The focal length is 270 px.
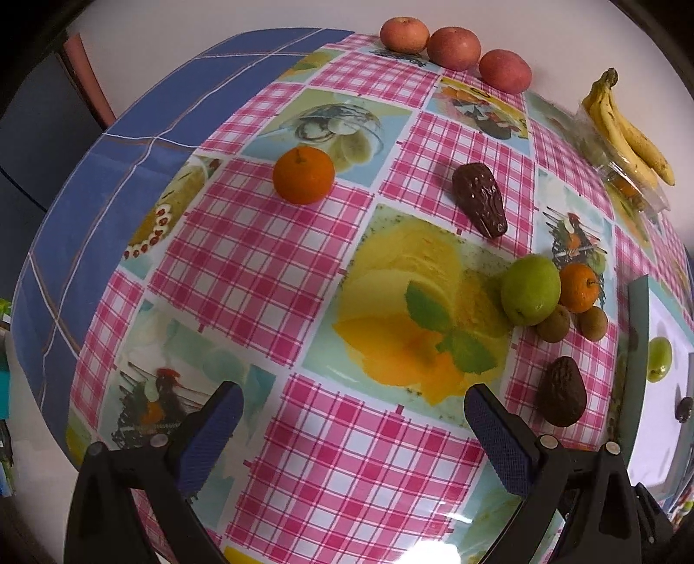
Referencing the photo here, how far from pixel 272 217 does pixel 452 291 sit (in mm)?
123

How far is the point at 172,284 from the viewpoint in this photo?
14.8 centimetres

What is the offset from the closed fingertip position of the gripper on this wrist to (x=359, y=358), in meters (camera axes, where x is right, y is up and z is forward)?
(0.005, 0.007, 0.010)

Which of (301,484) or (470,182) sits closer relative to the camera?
(301,484)

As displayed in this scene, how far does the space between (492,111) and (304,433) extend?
345 millimetres

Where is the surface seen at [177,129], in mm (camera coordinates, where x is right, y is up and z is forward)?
(-186, 187, 193)

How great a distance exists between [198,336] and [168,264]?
59 millimetres

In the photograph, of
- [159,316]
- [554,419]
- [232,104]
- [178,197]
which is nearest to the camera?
[554,419]

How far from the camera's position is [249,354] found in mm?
139

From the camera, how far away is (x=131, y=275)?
5.86 inches

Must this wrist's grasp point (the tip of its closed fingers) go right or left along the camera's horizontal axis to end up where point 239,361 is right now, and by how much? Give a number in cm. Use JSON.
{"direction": "left", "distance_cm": 6.3}

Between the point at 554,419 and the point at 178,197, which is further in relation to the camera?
the point at 178,197

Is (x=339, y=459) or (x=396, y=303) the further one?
(x=396, y=303)

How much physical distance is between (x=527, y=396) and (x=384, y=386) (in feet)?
0.316

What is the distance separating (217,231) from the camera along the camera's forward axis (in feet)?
0.523

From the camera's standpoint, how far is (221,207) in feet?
0.540

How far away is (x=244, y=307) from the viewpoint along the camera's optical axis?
0.479ft

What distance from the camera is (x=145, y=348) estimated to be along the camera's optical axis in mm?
136

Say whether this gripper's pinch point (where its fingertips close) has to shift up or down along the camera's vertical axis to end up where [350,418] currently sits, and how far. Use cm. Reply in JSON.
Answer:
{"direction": "down", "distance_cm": 2.5}

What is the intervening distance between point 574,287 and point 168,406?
0.275 m

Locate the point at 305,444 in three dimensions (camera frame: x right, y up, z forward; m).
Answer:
(-0.025, -0.074, 0.127)

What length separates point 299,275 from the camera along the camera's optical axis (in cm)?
15.2

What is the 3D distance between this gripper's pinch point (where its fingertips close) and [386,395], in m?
0.024

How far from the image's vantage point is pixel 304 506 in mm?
116

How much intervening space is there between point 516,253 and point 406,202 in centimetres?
8.8

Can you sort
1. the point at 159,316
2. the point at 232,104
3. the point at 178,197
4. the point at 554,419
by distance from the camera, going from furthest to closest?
1. the point at 232,104
2. the point at 178,197
3. the point at 159,316
4. the point at 554,419

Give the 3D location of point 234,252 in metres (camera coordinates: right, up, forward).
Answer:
(-0.074, 0.033, 0.155)
